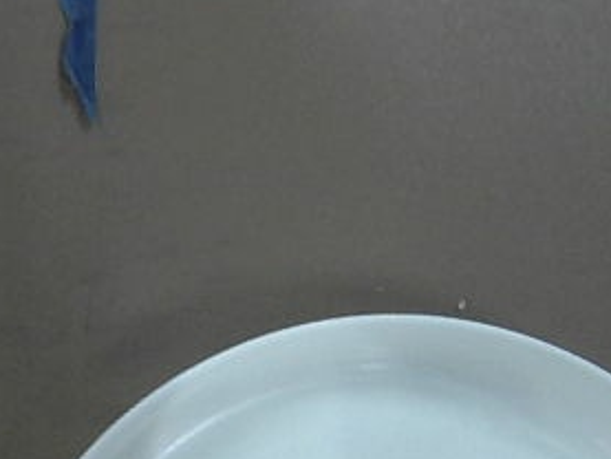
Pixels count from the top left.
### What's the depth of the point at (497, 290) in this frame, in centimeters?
26 cm

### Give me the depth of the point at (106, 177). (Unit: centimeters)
25 cm

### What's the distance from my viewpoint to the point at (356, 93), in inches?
11 in

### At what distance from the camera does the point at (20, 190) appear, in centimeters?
25 cm

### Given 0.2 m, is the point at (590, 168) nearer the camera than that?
no

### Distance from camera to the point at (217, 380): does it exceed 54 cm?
no

